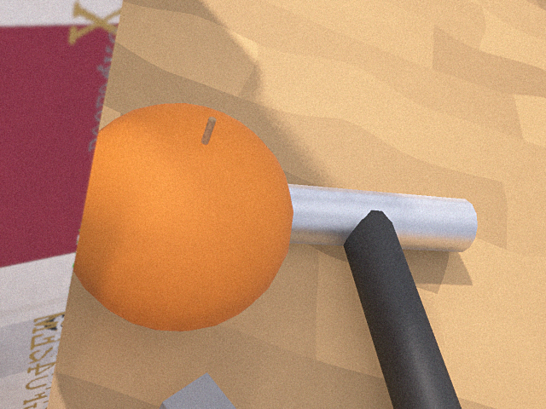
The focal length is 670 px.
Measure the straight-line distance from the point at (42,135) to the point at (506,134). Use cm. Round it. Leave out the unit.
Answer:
37
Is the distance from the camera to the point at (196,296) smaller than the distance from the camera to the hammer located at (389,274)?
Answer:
Yes
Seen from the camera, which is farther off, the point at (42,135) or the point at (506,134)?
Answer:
point at (506,134)
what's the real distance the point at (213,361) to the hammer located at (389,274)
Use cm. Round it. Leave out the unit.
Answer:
8
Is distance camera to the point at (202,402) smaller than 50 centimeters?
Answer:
Yes
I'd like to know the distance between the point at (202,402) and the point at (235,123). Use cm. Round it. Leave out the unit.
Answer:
10
